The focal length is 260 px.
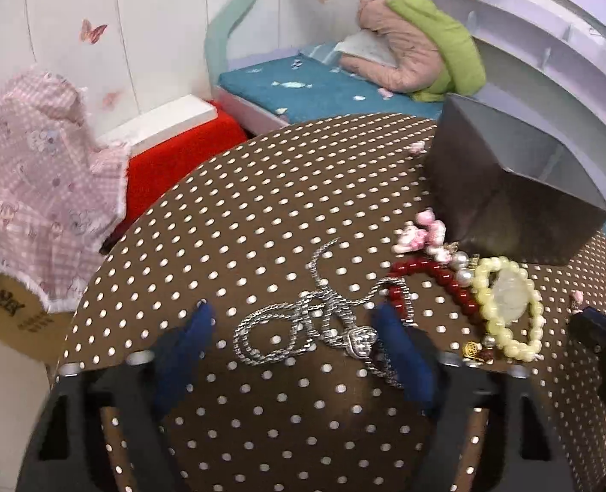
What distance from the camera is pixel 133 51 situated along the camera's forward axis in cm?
69.8

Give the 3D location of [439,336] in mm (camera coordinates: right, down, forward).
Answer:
(70, 46, 115)

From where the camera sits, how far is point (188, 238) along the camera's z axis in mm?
146

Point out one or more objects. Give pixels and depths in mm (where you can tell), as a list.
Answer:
- pink checked cloth (25, 168)
- red bead bracelet (436, 278)
- silver chain necklace (316, 327)
- brown polka-dot table (252, 228): 151 mm
- dark grey box (509, 186): 98 mm
- jade stone (509, 301): 117 mm

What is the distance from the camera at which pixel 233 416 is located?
92 millimetres

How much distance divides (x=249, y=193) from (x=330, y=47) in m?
1.517

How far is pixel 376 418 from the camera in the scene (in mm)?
93

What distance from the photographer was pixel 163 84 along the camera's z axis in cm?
91.1

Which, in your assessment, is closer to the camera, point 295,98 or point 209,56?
point 295,98

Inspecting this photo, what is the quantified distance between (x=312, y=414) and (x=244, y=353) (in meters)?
0.041

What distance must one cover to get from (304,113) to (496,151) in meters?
0.813

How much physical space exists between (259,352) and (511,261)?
0.175m

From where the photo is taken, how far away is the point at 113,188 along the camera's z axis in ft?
2.435

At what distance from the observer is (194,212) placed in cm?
15.8

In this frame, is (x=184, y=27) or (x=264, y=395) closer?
(x=264, y=395)

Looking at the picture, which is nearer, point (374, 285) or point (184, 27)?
point (374, 285)

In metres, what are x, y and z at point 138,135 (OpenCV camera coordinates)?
(-0.638, -0.430, 0.810)

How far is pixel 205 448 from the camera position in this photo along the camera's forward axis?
0.081 metres
